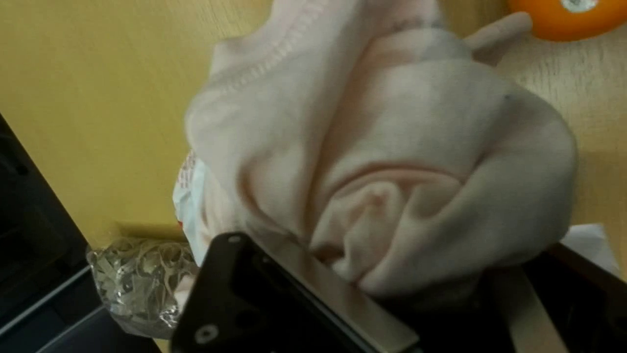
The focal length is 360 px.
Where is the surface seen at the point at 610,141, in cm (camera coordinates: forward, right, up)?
(25.8, 21.1, 2.6)

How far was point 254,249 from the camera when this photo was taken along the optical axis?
0.113m

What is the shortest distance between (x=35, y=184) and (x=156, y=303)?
2.693 m

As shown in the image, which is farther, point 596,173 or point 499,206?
point 596,173

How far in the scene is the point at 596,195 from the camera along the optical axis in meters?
0.275

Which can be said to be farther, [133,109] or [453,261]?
[133,109]

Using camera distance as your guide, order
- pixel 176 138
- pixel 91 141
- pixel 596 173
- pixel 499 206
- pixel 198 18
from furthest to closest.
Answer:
pixel 91 141, pixel 176 138, pixel 198 18, pixel 596 173, pixel 499 206

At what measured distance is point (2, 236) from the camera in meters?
2.782

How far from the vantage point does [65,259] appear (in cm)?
278.4

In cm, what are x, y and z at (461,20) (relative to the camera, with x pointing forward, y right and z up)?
(26.0, 10.6, 11.4)

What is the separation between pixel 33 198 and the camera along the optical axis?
2.595 meters

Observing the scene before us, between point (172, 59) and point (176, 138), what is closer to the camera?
point (172, 59)

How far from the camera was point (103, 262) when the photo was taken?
1.667 ft

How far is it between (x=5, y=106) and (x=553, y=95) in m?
0.723

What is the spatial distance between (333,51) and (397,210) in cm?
5.1

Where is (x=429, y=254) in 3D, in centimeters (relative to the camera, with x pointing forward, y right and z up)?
(9.1, 2.9, -1.9)

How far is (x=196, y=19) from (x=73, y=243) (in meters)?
2.893

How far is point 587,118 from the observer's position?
258 mm

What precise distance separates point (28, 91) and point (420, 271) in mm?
631

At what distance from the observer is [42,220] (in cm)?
267.1

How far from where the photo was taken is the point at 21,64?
1.628 ft

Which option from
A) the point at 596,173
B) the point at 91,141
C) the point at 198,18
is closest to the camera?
the point at 596,173

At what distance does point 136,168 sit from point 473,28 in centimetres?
43.5
